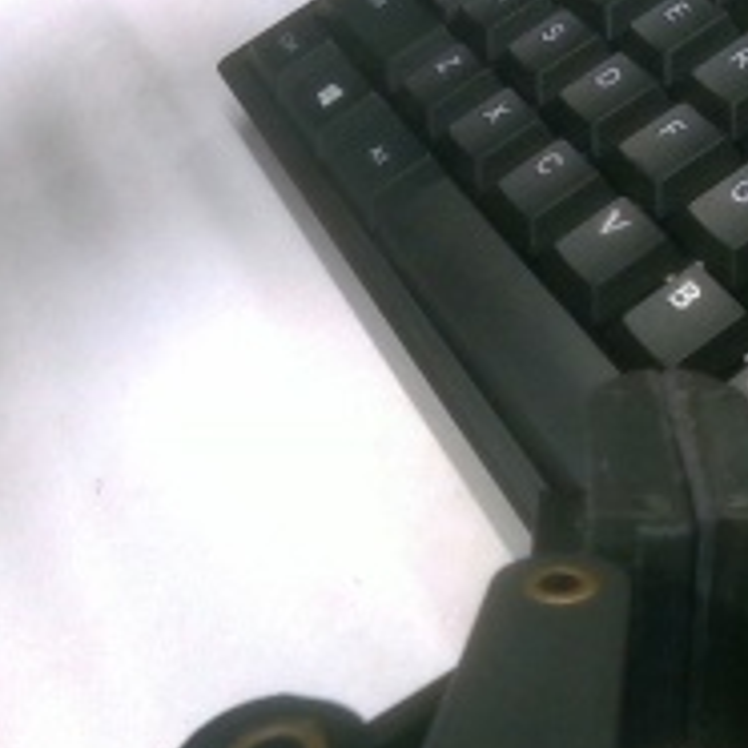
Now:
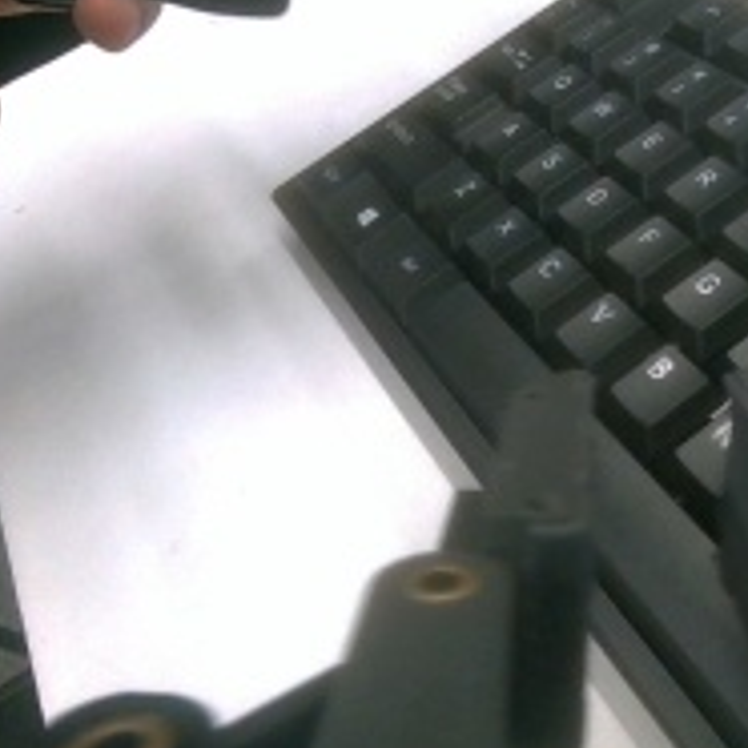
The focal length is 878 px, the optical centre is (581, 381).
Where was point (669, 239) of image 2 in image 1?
[697, 133]
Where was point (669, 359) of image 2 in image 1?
[695, 283]
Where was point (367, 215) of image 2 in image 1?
[330, 92]
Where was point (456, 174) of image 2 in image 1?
[437, 46]
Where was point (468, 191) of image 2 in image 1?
[451, 66]
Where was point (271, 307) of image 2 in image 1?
[216, 201]
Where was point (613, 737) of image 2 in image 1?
hidden
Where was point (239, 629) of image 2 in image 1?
[173, 587]
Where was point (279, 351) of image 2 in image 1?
[226, 254]
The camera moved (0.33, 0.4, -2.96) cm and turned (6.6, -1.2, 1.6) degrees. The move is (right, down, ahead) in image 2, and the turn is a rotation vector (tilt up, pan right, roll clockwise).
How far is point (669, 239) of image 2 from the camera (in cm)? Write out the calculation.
Match in image 1: (697, 133)
Lens distortion: small
Corrected for the turn = (697, 133) rotated by (-6.6, 1.2, -1.6) degrees = (707, 235)
Disparity in x = 707 − 669 = 38 px
Pixels from centre = 707 − 581 = 126 px
Depth = (focal length × move right − pixels from centre × move ahead) / disparity = (878 × 0.33 − 126 × (-2.96)) / 38 = (289.74 − (-372.96)) / 38 = 662.7 / 38 = 17.4 cm
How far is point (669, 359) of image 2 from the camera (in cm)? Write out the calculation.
Match in image 1: (695, 283)
Lens distortion: small
Corrected for the turn = (695, 283) rotated by (-6.6, 1.2, -1.6) degrees = (712, 381)
Disparity in x = 712 − 669 = 43 px
Pixels from centre = 712 − 581 = 131 px
Depth = (focal length × move right − pixels from centre × move ahead) / disparity = (878 × 0.33 − 131 × (-2.96)) / 43 = (289.74 − (-387.76)) / 43 = 677.5 / 43 = 15.8 cm
